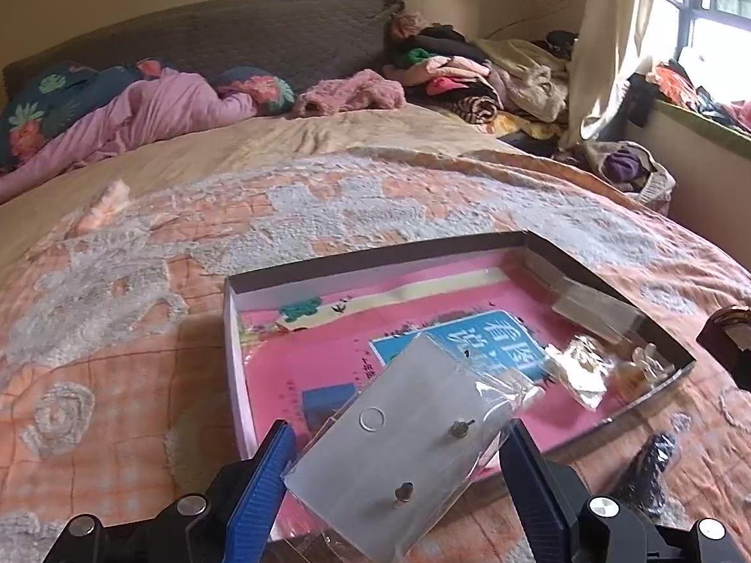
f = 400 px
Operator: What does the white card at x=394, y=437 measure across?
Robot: 39 millimeters
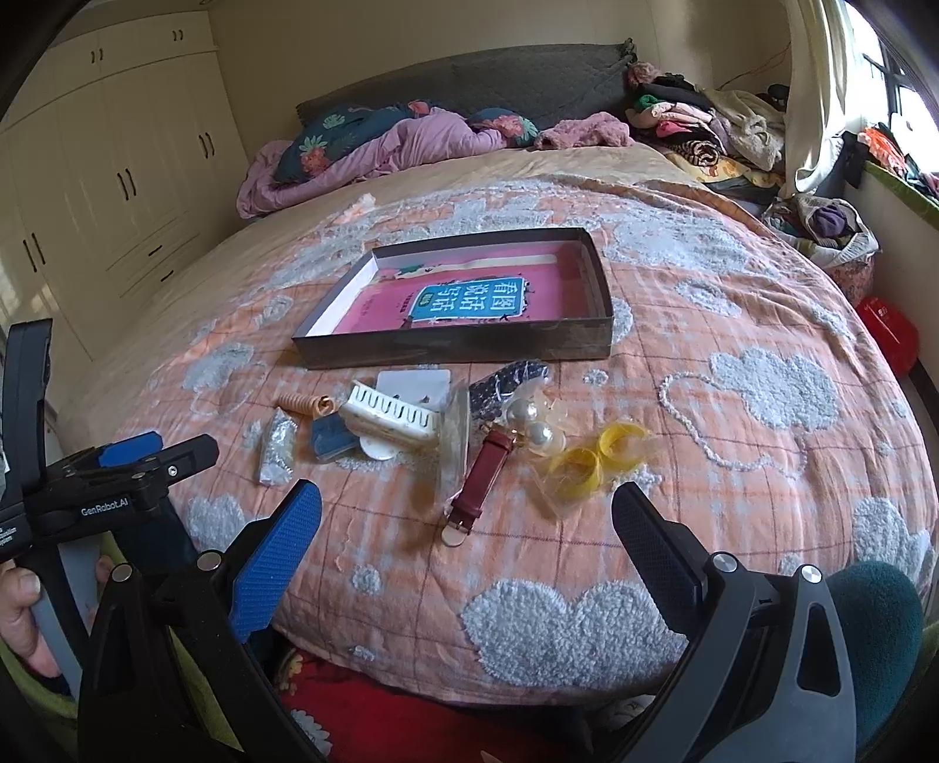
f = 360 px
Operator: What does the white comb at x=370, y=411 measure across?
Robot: 31 millimeters
